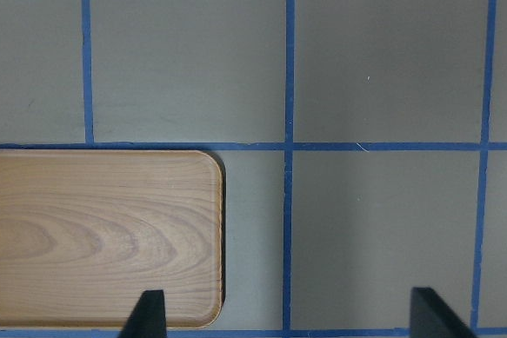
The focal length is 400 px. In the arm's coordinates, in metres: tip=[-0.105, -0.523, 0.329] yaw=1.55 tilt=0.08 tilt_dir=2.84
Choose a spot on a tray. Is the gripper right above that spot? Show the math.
Tray: at (82, 230)
Going straight down, the gripper lands at: (260, 190)
Offset right in the picture ≈ -0.222 m
Offset up in the picture ≈ -0.046 m
Picture right, in the arm's axes = (cos(yaw), sin(yaw)) = (cos(1.55), sin(1.55)) = (0.021, 1.000)
Picture up, in the arm's axes = (-sin(yaw), cos(yaw)) = (-1.000, 0.021)
Move = offset right × picture right + offset up × picture up = -0.222 × (0.021, 1.000) + (-0.046) × (-1.000, 0.021) = (0.041, -0.223) m
New position = tip + move = (-0.105, -0.523) + (0.041, -0.223) = (-0.064, -0.746) m
Length of the move = √(0.041² + (-0.223)²) = 0.227 m
Lined up (within 0.02 m)? 0.227 ≥ 0.02, so no
